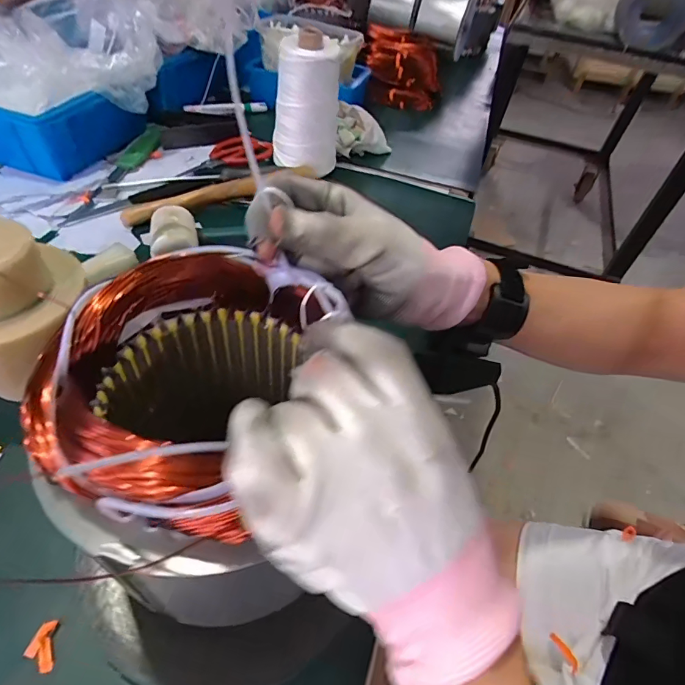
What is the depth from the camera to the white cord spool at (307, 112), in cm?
59.4
